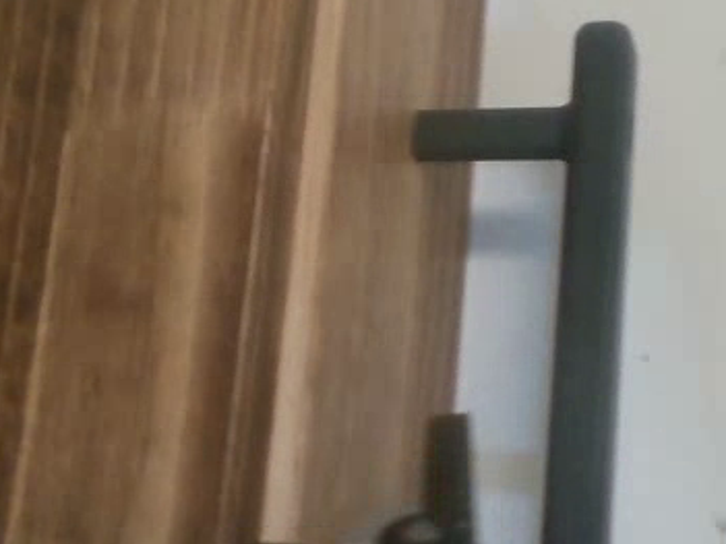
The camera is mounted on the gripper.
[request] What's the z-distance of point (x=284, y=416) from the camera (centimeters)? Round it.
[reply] About 25 centimeters from the camera.
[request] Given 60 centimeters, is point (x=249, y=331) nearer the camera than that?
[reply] Yes.
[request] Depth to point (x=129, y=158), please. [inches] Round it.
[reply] Somewhere near 10 inches.
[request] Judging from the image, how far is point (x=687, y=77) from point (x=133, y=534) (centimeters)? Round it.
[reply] Straight line: 21 centimeters.
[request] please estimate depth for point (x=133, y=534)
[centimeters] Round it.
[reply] About 25 centimeters from the camera.
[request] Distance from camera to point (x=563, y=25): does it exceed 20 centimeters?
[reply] Yes.
